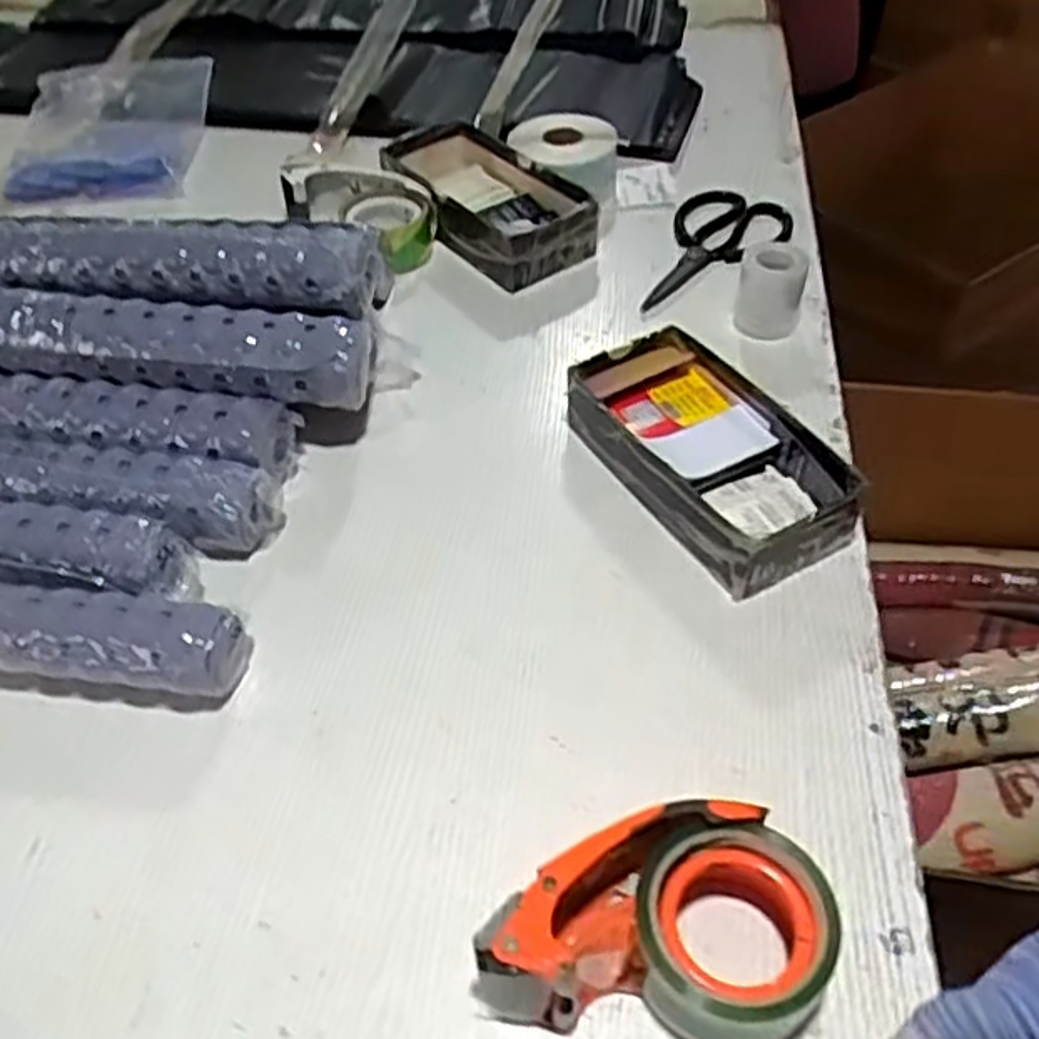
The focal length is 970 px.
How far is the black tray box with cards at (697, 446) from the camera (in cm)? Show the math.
Edges: (609, 350), (821, 560)
Real span ~ 21.2 cm
Span in the image = sqrt((821 - 609)**2 + (560 - 350)**2) = 298 px
Distance = focal length * real span / span in the image = 970 * 21.2 / 298 = 69.0 cm
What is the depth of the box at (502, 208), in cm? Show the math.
Edges: (405, 134), (578, 264)
Real span ~ 20.9 cm
Span in the image = sqrt((578 - 405)**2 + (264 - 134)**2) = 216 px
Distance = focal length * real span / span in the image = 970 * 20.9 / 216 = 93.9 cm
